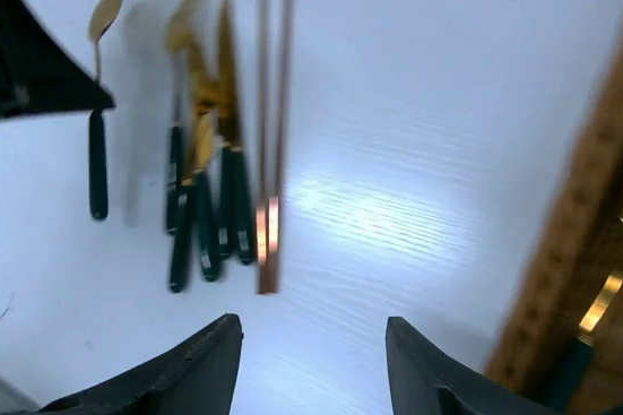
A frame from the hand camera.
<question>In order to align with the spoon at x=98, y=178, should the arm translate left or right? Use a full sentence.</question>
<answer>To reach the spoon at x=98, y=178, the hand has to go left.</answer>
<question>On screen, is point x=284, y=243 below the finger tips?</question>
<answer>No.</answer>
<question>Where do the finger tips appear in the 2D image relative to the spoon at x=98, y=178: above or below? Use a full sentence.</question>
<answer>The finger tips appear below the spoon at x=98, y=178 in the 2D image.</answer>
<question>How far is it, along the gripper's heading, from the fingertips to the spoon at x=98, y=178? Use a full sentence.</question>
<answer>Only counting the approach direction, the spoon at x=98, y=178 is forward of the fingertip plane by 8.3 inches.</answer>
